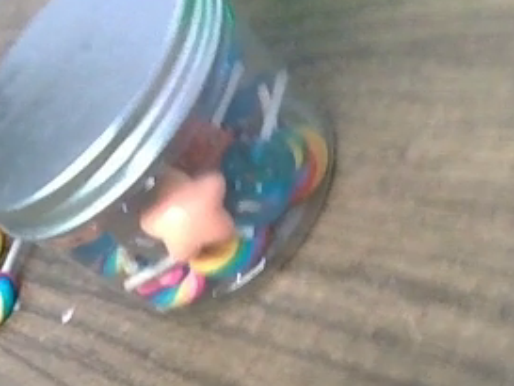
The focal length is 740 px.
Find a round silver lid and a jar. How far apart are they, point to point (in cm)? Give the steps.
Round silver lid: pixel (91, 91), depth ≈ 17.0 cm
Jar: pixel (145, 144), depth ≈ 16.1 cm
Difference across the image ≈ 1.9 cm
Depth difference = 17.0 - 16.1 = 0.9 cm
Straight-line distance = √(difference across the image² + depth difference²) = √(1.9² + 0.9²) = 2.1 cm
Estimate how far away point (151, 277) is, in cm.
19.3
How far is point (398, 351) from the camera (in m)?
0.165
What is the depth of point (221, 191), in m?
0.176
